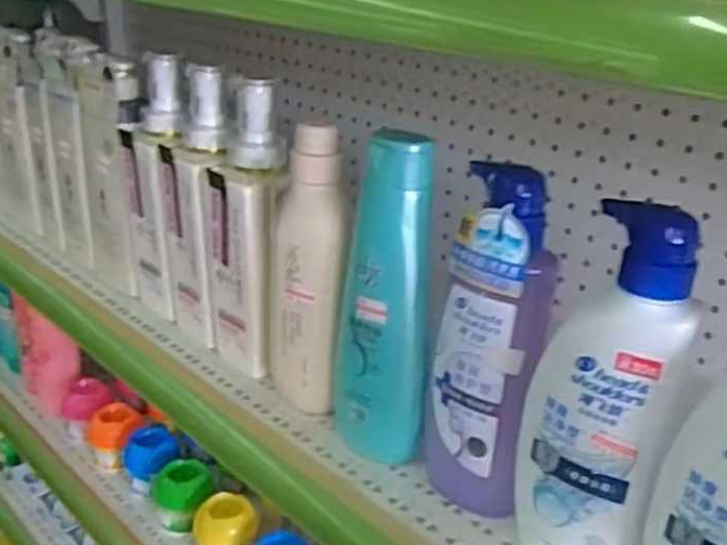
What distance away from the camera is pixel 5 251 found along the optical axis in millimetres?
903

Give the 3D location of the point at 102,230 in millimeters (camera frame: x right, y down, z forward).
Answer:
(-265, -42, 790)

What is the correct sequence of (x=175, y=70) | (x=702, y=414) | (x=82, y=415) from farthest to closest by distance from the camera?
(x=82, y=415) → (x=175, y=70) → (x=702, y=414)

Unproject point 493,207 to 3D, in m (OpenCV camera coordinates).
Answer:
(0.072, -0.035, 0.430)

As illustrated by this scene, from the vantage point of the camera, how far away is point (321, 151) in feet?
1.759

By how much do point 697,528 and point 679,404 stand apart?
61 mm

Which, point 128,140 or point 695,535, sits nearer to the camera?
point 695,535

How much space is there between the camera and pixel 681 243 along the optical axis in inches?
14.53

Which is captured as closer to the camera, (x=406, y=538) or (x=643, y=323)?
(x=643, y=323)

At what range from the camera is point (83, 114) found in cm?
75.6

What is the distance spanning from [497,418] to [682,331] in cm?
13.4

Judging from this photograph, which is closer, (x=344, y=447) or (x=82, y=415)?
(x=344, y=447)

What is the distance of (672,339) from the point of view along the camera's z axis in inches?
14.67

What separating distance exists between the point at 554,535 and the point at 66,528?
1011 mm

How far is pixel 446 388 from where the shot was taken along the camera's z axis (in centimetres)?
48.0

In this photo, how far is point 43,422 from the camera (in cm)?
105.6

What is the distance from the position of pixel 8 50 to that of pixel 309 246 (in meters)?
0.512

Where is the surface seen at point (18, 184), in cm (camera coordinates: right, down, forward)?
(-41.5, -10.4, 93.7)

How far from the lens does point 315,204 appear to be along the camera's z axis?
1.772 ft

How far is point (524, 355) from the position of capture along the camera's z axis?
44.9 cm

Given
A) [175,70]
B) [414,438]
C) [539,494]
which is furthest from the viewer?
[175,70]

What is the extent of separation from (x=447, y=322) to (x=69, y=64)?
500mm

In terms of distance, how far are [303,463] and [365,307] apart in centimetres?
12.4
